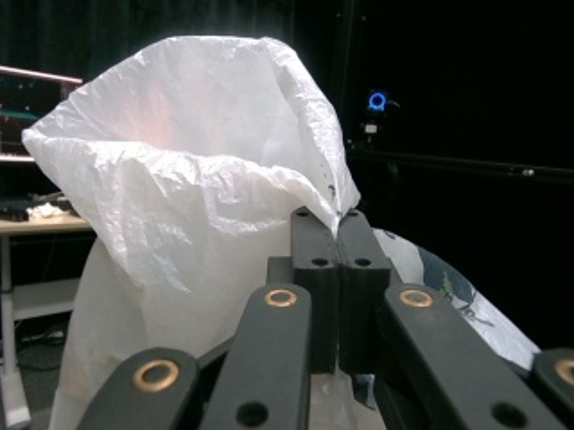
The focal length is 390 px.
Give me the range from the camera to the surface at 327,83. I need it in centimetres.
Roughly 153.7 centimetres
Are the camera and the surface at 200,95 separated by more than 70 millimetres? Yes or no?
Yes
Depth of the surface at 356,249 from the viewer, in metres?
Roughly 0.087 metres
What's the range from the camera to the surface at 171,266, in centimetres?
Roughly 13.0 centimetres
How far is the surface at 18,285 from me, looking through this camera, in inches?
Roughly 65.4 inches
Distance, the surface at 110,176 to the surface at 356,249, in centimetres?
Roughly 9.3 centimetres
